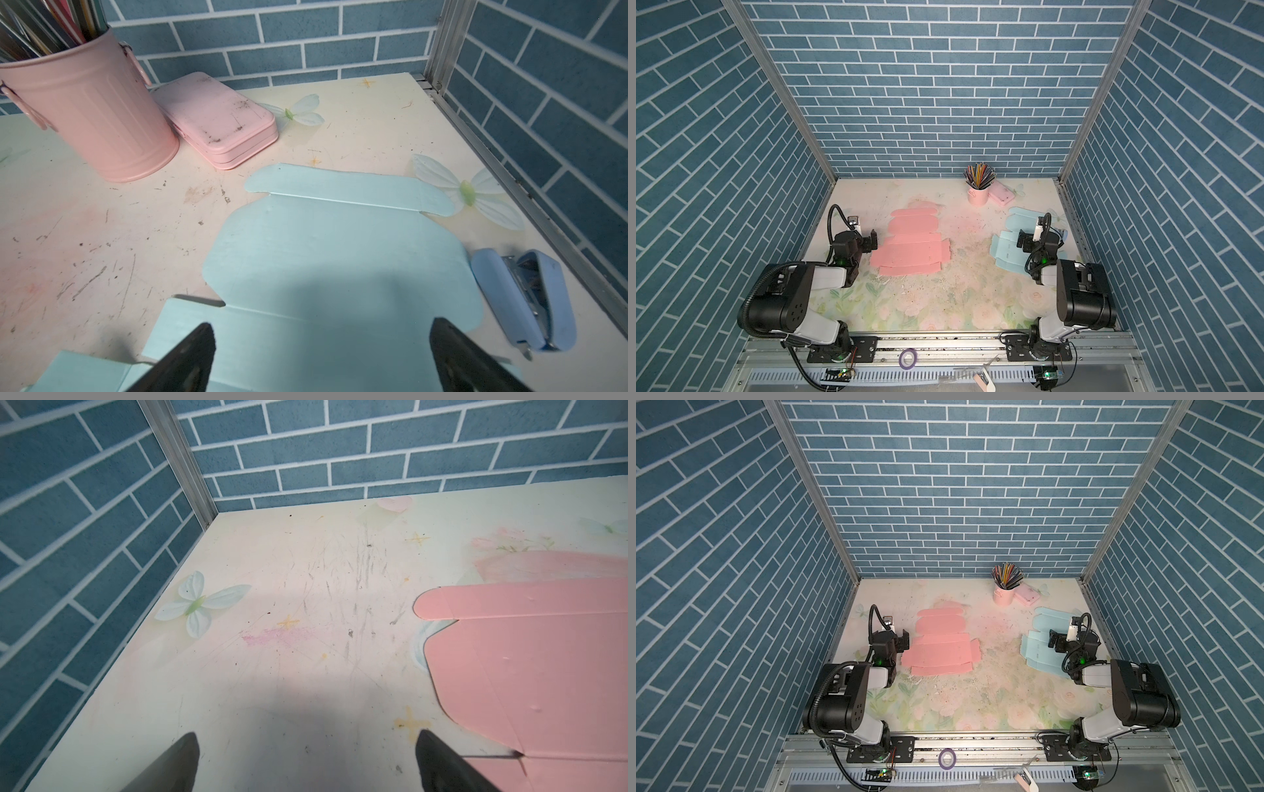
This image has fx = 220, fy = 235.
[request] How far apart are the fingertips and the pink blank at (526, 654)?
[reply] About 19.8 centimetres.
